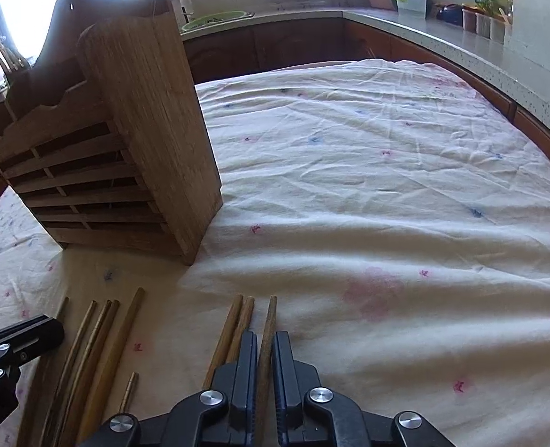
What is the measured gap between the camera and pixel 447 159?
0.20 meters

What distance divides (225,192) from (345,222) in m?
0.09

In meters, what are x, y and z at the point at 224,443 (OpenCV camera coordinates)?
(-0.012, 0.052, 0.054)

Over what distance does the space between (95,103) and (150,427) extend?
116mm

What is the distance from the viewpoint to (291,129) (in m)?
0.26

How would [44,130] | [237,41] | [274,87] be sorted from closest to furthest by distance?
[44,130]
[274,87]
[237,41]

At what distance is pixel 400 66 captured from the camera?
1.240 ft

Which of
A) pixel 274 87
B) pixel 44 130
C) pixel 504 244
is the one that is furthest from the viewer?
pixel 274 87

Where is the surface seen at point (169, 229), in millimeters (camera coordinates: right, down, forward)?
(-55, 2, 146)

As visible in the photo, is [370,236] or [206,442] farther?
[370,236]

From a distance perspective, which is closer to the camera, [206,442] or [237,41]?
[206,442]

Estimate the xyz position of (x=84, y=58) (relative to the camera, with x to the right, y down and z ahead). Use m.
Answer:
(-0.069, -0.066, 0.080)

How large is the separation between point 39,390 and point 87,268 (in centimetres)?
9.3

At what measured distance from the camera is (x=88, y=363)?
121mm

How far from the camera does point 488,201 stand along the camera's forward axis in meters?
0.17

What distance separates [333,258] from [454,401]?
95mm

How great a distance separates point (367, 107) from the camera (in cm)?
28.0

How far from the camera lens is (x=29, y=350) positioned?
10.6 centimetres

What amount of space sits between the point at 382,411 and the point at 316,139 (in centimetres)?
20.6

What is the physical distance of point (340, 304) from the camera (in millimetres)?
133

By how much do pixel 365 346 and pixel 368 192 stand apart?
0.10 metres

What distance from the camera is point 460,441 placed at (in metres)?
0.08
